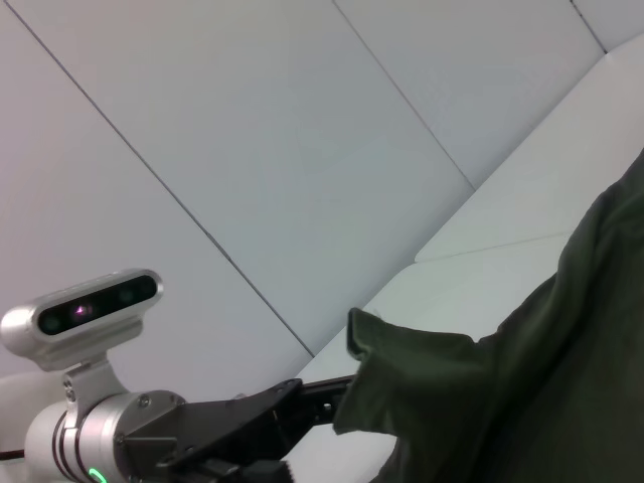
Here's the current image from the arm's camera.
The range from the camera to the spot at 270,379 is 855 mm.
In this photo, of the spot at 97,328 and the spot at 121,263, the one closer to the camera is the spot at 97,328.
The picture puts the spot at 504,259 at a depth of 674 mm.
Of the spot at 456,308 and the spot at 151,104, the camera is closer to the spot at 456,308.
